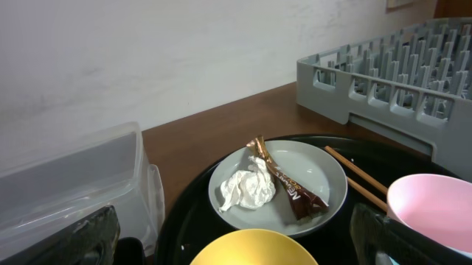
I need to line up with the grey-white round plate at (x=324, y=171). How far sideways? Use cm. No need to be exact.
right by 13 centimetres
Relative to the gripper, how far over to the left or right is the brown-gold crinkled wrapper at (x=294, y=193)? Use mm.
right by 71 millimetres
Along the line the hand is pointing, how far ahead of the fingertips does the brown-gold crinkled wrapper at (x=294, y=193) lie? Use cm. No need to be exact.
16 centimetres
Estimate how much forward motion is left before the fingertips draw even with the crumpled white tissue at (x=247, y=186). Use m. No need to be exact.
0.19 metres
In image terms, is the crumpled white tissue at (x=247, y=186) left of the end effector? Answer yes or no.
no
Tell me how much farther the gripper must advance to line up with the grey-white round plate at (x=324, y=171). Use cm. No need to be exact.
22 centimetres
